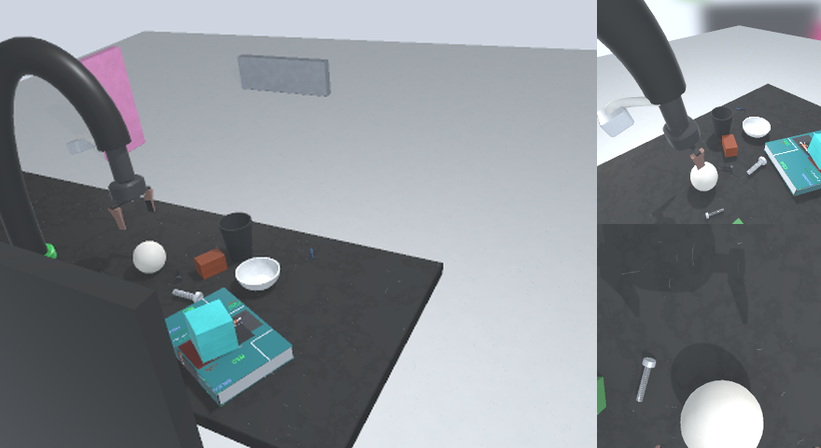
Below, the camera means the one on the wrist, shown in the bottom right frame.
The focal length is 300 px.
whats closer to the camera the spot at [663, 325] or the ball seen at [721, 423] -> The ball seen at [721, 423].
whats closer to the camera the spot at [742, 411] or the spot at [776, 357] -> The spot at [742, 411].
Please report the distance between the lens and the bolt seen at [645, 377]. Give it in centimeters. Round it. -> 26 cm.
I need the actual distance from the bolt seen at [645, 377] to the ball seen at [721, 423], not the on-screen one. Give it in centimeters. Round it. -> 9 cm.
